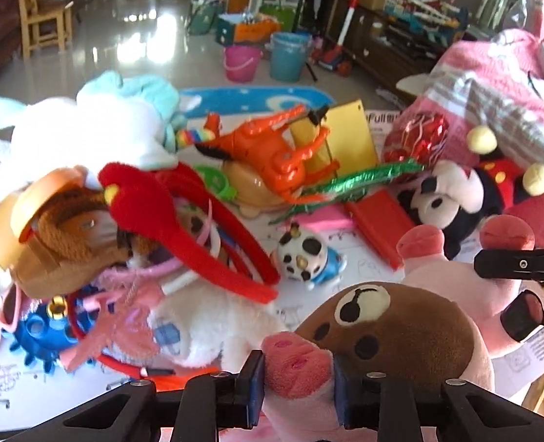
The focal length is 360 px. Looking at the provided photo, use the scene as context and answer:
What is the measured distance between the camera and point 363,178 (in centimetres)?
39.7

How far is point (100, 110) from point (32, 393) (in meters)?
0.269

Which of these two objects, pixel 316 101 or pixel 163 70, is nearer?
pixel 316 101

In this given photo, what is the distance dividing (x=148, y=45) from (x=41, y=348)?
102.25 inches

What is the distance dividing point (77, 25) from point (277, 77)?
86.56 inches

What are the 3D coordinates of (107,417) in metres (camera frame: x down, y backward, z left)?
(0.048, -0.075, 0.043)

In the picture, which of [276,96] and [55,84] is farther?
[55,84]

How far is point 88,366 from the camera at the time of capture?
27.2cm

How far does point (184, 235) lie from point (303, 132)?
0.772 ft

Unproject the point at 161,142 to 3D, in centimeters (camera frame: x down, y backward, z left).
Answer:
(-8.1, -35.0, 11.1)

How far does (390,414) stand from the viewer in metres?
0.072

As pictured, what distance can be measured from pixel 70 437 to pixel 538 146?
0.529 m

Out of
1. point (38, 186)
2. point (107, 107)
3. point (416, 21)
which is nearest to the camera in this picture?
point (38, 186)

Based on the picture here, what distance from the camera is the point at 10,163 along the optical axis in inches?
13.32

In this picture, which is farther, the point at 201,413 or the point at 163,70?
the point at 163,70

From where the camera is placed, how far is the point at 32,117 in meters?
0.327

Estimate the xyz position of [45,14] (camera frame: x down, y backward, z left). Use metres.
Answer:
(-1.544, -1.925, 1.633)

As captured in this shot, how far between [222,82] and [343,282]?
178.4 cm

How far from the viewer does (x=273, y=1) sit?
8.500 ft

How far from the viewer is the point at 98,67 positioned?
1.966 meters

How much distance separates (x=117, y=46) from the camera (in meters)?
2.300

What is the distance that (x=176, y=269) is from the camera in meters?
0.265

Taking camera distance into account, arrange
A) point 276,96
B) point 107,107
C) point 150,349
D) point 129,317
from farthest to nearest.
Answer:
point 276,96
point 107,107
point 129,317
point 150,349
